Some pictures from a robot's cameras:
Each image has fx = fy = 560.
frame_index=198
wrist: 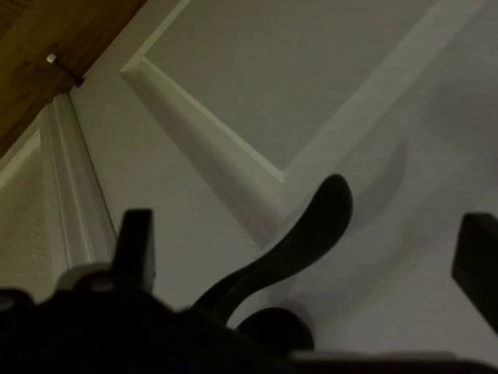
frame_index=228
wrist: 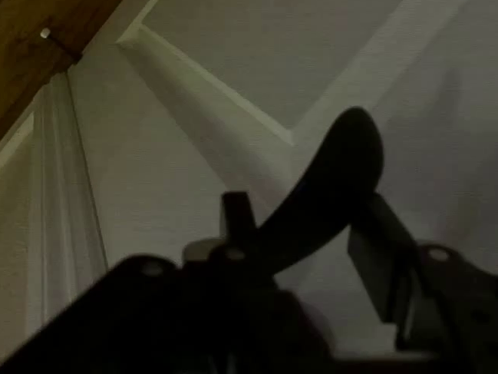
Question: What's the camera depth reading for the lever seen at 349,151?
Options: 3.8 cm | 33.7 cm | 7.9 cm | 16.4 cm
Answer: 16.4 cm

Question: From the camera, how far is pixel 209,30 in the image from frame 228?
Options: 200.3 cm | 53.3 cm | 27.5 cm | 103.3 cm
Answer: 53.3 cm

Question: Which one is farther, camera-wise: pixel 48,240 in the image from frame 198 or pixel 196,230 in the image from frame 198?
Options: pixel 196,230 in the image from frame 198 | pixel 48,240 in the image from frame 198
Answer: pixel 48,240 in the image from frame 198

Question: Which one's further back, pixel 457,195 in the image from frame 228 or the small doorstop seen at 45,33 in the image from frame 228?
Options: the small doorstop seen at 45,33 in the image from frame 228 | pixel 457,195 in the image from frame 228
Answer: the small doorstop seen at 45,33 in the image from frame 228

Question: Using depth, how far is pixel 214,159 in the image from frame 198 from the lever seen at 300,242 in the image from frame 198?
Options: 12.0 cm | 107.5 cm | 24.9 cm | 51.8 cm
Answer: 24.9 cm

